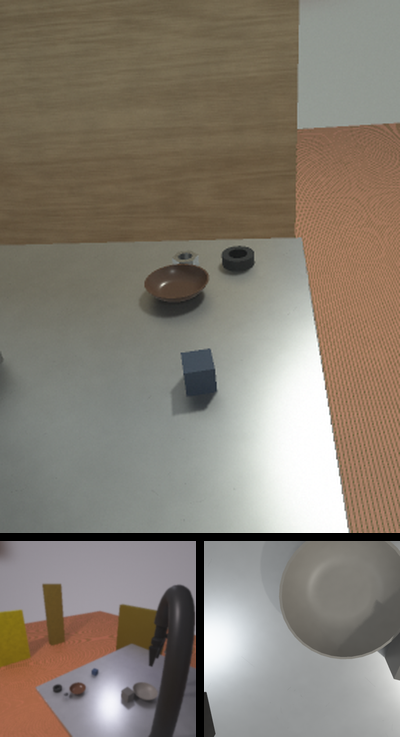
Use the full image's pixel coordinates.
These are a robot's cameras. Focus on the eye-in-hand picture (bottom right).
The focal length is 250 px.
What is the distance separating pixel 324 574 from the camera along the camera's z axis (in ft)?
0.955

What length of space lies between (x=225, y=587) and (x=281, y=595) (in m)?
0.081

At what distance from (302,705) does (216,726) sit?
142 millimetres

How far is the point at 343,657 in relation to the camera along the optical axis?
29.7 cm

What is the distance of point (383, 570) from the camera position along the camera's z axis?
0.275m

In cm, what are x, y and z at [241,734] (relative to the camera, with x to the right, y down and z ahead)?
(-9.4, 15.0, 40.8)

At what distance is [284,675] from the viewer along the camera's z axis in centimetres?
35.7

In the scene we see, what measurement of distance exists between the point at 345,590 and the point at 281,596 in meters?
0.077

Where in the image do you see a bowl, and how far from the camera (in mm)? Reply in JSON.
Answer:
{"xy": [346, 596], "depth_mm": 299}

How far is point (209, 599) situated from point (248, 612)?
49mm

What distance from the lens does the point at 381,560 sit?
0.880ft

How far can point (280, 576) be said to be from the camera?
30.1 cm

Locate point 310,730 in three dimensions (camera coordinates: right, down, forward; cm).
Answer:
(1.3, 14.2, 39.3)

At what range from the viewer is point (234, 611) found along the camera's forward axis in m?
0.326

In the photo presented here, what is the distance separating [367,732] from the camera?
385mm
